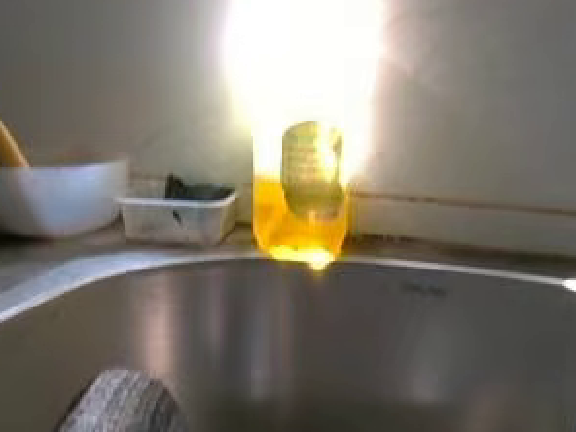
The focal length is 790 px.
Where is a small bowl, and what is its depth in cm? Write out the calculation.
Location: (12, 201)
Edge pixels: (39, 169), (42, 239)
Apparent size = √((42 − 39)² + (239 − 169)²) = 70 px
Physical size ≈ 5.2 cm
Distance from the camera = focal length × physical size / apparent size = 790 × 5.2 / 70 = 58.7 cm
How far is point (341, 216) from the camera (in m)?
0.579
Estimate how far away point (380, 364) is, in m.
0.584
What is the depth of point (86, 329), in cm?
49.4
